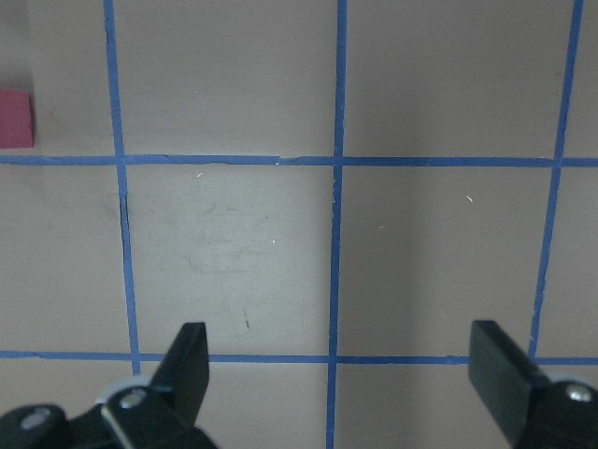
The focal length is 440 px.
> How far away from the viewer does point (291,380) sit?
About 53.6cm from the camera.
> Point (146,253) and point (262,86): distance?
23.0cm or so.
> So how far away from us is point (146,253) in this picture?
50.4cm, roughly.
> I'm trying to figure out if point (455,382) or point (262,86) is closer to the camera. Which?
Point (262,86) is the nearer one.
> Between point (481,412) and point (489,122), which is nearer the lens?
Point (489,122) is closer to the camera.
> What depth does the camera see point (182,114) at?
I'd estimate 47.1cm.
